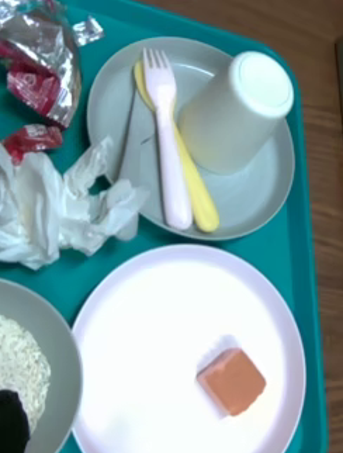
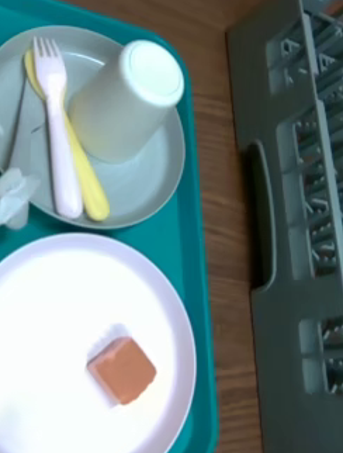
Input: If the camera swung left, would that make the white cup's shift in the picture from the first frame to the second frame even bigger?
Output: no
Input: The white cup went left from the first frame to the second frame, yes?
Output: yes
